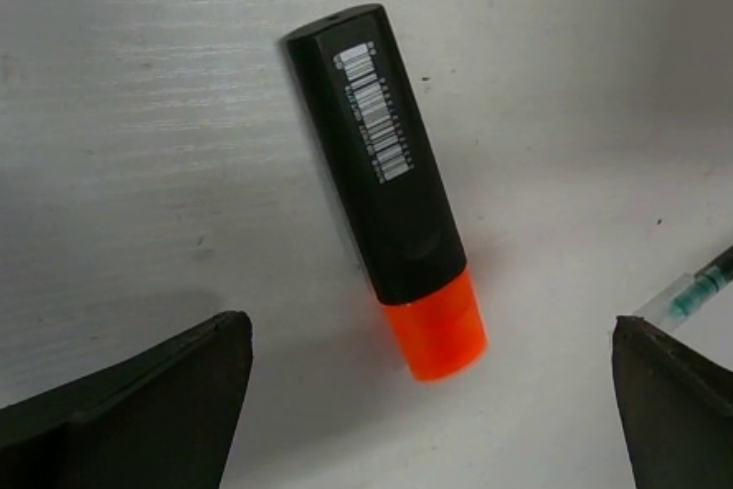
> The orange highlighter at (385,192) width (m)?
0.025 m.
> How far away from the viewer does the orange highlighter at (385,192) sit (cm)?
15.9 cm.
